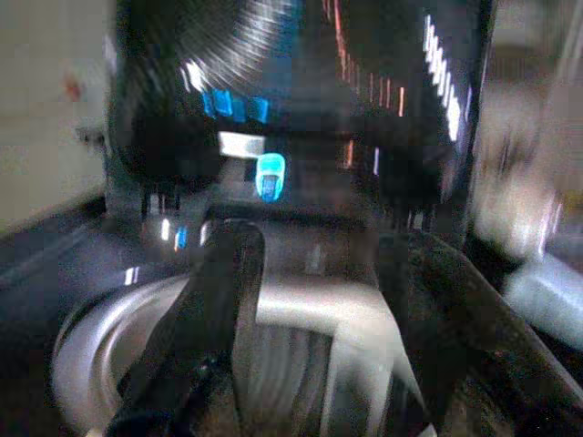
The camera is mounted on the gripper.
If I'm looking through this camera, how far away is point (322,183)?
The depth is 471 millimetres.
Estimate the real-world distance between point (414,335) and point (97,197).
Around 502 millimetres.
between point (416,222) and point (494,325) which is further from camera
My answer is point (416,222).
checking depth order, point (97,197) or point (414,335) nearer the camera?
The nearer one is point (414,335).
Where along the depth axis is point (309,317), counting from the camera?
I'd say 535 millimetres.
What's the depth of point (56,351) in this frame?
360 millimetres from the camera.
